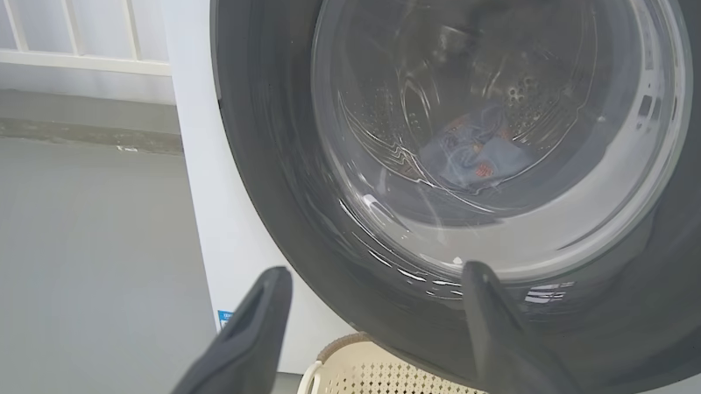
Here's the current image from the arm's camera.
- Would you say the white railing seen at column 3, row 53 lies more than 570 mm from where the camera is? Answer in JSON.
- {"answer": true}
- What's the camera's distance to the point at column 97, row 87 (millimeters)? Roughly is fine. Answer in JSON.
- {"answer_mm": 1224}
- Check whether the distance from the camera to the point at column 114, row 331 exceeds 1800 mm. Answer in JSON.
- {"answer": false}
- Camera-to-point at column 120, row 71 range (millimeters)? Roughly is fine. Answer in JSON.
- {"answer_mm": 1140}
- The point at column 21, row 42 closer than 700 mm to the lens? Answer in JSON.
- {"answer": false}
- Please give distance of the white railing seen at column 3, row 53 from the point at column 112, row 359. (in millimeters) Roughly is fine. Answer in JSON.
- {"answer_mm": 954}
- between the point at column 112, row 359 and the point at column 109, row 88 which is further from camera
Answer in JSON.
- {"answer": "point at column 109, row 88"}
